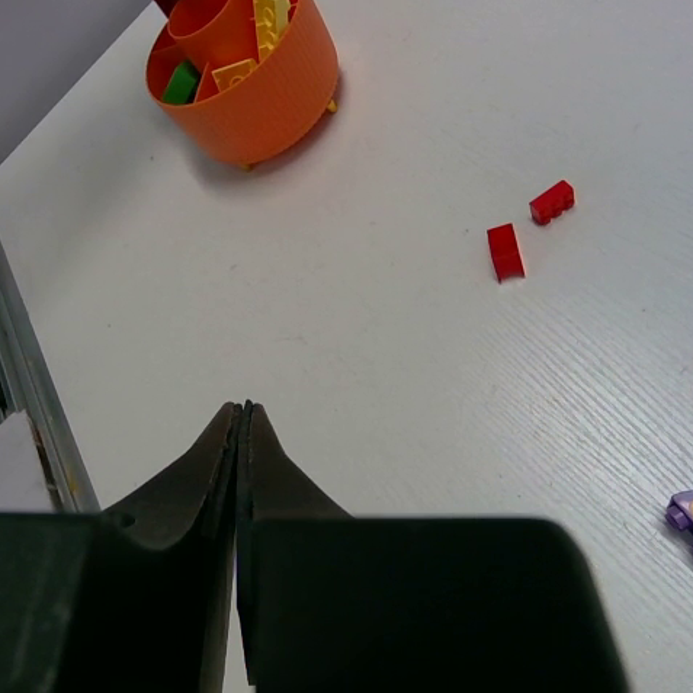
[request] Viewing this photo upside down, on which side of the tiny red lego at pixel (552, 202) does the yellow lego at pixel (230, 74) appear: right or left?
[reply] right
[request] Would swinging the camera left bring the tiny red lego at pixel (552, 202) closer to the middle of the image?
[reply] no
